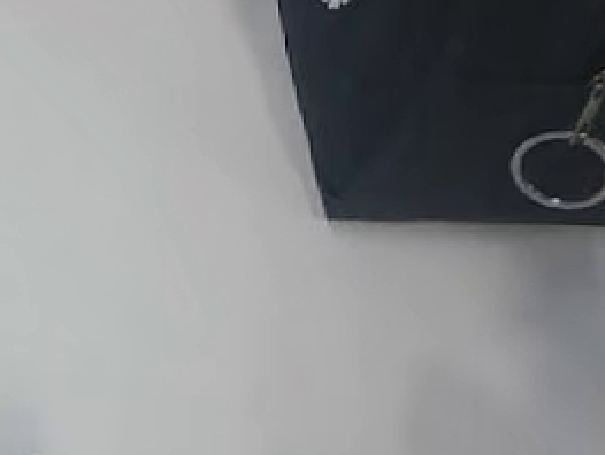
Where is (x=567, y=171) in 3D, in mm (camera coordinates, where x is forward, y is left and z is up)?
(348, -76, 16)

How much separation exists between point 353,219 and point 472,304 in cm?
4.7

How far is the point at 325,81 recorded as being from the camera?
1.248 feet

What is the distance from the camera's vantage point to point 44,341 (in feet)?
1.105

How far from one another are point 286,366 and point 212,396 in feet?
0.083

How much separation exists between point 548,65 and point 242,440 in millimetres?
134

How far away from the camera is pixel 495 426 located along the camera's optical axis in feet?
1.136

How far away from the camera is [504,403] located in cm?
35.1

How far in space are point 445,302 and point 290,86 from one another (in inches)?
4.00

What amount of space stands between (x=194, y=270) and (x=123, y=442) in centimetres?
6.5

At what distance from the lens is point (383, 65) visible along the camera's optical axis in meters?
0.345

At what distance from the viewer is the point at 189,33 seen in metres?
0.427

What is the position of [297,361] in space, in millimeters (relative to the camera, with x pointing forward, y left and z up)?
(348, 1, -41)

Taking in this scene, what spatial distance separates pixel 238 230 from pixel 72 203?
0.056m

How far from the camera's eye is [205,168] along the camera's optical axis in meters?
0.388

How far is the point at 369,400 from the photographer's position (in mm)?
344

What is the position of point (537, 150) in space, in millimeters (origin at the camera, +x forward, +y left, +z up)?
(342, -67, 22)

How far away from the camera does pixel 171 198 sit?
37.8 centimetres
